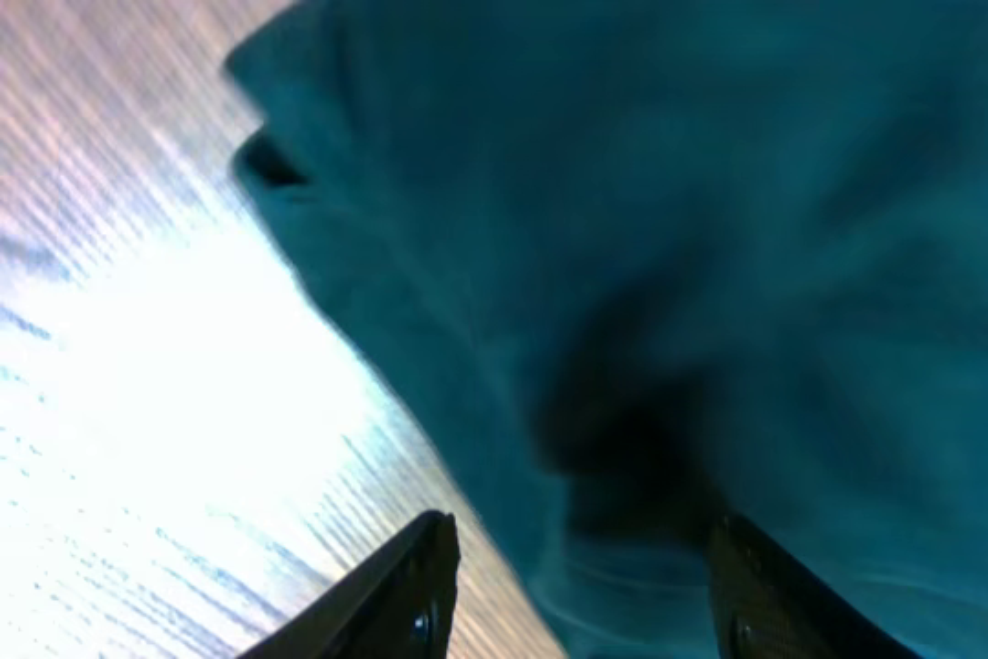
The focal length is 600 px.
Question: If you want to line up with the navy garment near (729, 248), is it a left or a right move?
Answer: Right.

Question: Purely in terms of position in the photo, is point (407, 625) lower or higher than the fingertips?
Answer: Lower.

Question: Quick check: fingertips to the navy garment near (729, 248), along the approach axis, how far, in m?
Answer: 0.054 m.

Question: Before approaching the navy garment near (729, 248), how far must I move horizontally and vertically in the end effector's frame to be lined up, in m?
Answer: Right 0.032 m / up 0.033 m.

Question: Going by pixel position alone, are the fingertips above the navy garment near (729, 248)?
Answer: No.

